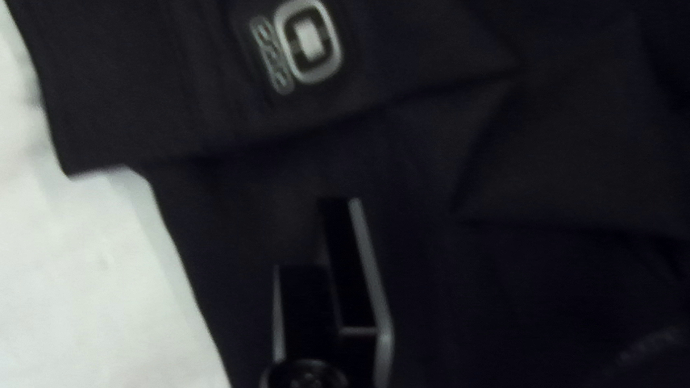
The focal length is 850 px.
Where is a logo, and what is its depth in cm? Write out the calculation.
Pixel: (296, 36)
Edge pixels: (281, 4), (315, 83)
Size in the image = √((315 − 281)² + (83 − 4)²) = 86 px
Physical size ≈ 1.9 cm
Distance = focal length × physical size ÷ size in the image = 850 × 1.9 ÷ 86 = 18.8 cm
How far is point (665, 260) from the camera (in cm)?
24.0
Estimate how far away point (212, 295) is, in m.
0.21
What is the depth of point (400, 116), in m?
0.20
